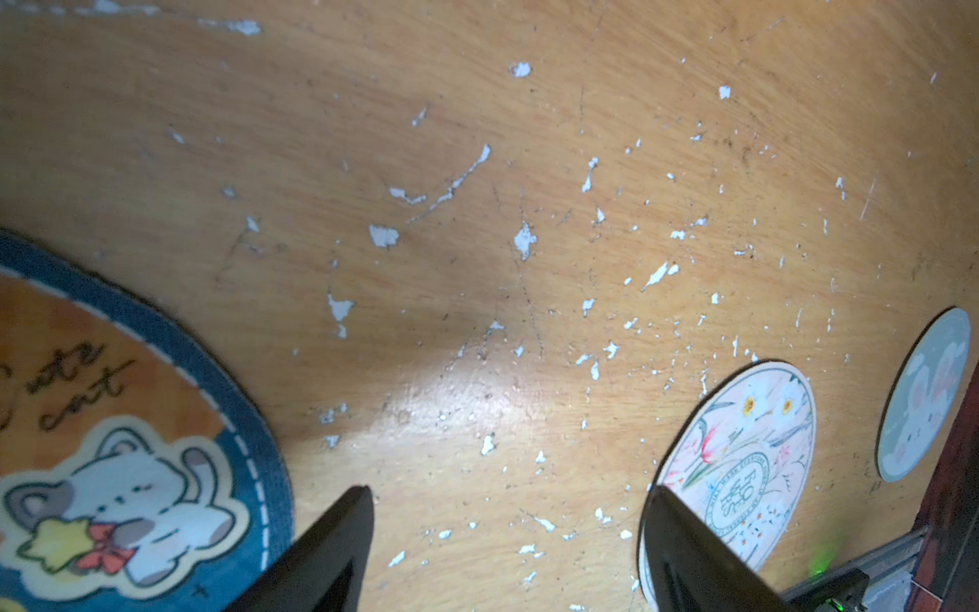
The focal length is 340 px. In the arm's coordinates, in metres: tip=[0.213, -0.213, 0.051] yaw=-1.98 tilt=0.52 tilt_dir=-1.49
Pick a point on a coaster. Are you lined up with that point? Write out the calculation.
Coaster: pixel (148, 495)
Spot straight below the gripper: (444, 422)
Gap right in the image: about -0.085 m
Gap up in the image: about 0.001 m
Image right, in the arm's axes = (cos(yaw), sin(yaw)) = (cos(-1.98), sin(-1.98)) = (-0.398, -0.917)
Image up, in the arm's axes = (-sin(yaw), cos(yaw)) = (0.917, -0.398)
Move = gap right * image right + gap up * image up = -0.085 * (-0.398, -0.917) + 0.001 * (0.917, -0.398) = (0.035, 0.078) m
New position = tip + move = (0.213, -0.213) + (0.035, 0.078) = (0.248, -0.135) m
Distance to move = sqrt(0.035^2 + 0.078^2) = 0.085 m
Lined up (within 0.02 m)? 0.085 >= 0.02, so no
